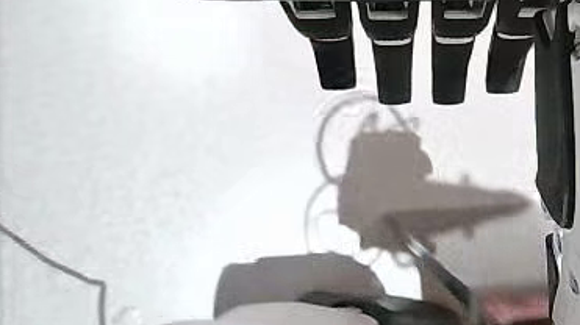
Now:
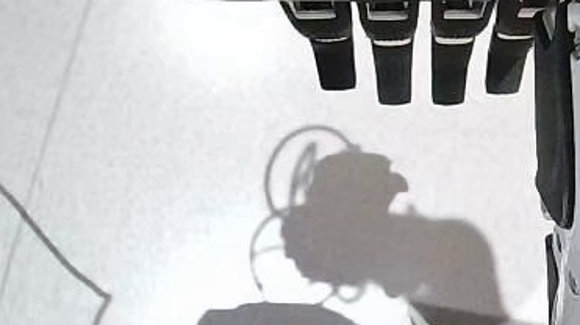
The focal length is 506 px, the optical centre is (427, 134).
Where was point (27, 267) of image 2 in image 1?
[16, 264]
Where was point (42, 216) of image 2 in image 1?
[16, 216]
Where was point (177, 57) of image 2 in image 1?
[99, 36]
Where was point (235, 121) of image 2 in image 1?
[172, 84]
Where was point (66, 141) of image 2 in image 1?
[17, 141]
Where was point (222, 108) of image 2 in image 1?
[157, 75]
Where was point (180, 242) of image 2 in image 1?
[152, 208]
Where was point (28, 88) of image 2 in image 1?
out of view
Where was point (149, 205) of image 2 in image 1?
[113, 181]
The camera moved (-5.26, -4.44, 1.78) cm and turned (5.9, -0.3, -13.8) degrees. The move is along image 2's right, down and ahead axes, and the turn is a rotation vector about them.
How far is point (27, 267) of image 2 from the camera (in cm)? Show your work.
Same point in image 1: (16, 264)
Lens distortion: small
With the camera's turn undone = (16, 264) rotated by (-5.9, 0.3, 13.8) degrees = (-14, 215)
Parallax in y = 215 - 267 = -52 px
Pixels from centre = 215 - 134 = 81 px
Depth = (focal length * move down - pixels from centre * move ahead) / parallax = (506 * (-4.44) - 81 * 1.78) / (-52) = (-2246.64 - 144.18) / (-52) = -2390.82 / (-52) = 46.0 cm
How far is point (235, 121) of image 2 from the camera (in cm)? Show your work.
Same point in image 1: (172, 84)
Lens distortion: small
With the camera's turn undone = (172, 84) rotated by (-5.9, 0.3, 13.8) degrees = (191, 78)
Parallax in x = 191 - 235 = -44 px
Pixels from centre = 191 - 427 = -236 px
Depth = (focal length * move right - pixels from centre * move ahead) / parallax = (506 * (-5.26) - (-236) * 1.78) / (-44) = (-2661.56 - (-420.08)) / (-44) = -2241.48 / (-44) = 50.9 cm
